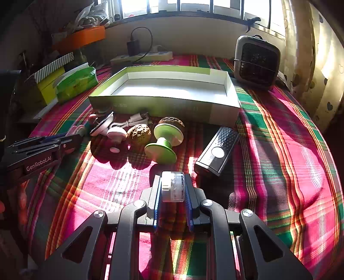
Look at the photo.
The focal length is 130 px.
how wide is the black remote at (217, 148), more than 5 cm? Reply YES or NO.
NO
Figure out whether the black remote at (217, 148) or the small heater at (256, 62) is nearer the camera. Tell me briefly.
The black remote sits closer.
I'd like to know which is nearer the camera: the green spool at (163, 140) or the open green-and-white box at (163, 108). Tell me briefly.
The green spool is closer to the camera.
